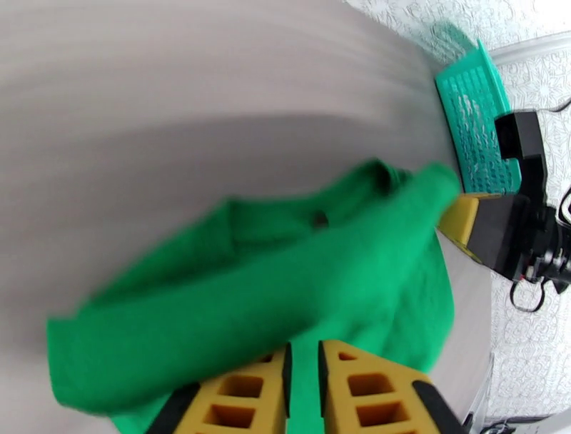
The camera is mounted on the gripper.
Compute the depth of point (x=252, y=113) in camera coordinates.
16.4 cm

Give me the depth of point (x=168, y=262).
11.4 cm

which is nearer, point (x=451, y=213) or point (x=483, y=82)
point (x=451, y=213)

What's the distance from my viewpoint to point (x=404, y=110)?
32.0 cm

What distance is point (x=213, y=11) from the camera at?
15.1 cm

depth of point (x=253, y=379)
6.8 cm

